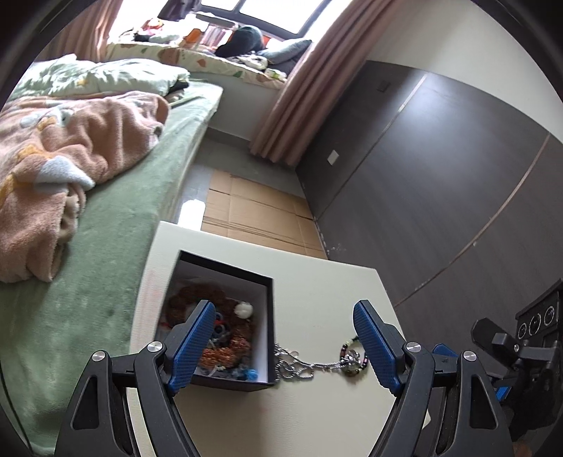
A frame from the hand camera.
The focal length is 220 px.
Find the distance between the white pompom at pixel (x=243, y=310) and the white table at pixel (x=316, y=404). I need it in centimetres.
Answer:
~14.6 centimeters
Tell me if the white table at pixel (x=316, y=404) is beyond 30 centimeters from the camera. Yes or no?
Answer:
no
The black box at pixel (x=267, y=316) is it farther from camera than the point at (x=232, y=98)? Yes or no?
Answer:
no
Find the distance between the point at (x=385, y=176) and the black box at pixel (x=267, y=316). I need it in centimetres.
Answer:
~94.1 centimeters
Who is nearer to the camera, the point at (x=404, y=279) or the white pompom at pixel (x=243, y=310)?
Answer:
the white pompom at pixel (x=243, y=310)
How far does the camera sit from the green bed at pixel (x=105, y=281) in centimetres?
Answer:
~17.7 centimeters
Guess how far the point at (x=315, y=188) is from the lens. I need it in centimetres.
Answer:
~144.3 centimeters
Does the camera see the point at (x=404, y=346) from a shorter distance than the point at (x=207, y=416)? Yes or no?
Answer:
yes
